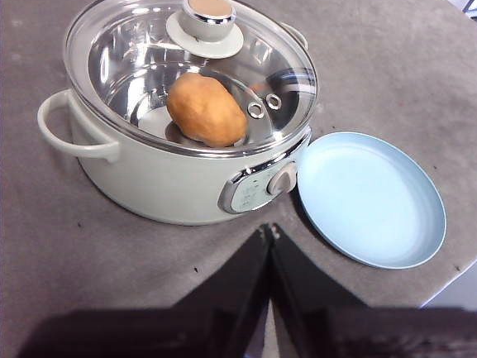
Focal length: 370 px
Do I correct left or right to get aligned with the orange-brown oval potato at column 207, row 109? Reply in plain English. To line up with the orange-brown oval potato at column 207, row 109, the gripper must shift left.
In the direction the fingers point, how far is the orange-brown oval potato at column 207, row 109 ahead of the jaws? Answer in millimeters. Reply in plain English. The forward distance from the fingertips along the tool axis to the orange-brown oval potato at column 207, row 109 is 257 millimeters.
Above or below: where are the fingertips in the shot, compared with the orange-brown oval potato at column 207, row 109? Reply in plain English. In the shot, the fingertips are below the orange-brown oval potato at column 207, row 109.
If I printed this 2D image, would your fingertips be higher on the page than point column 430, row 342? Yes.
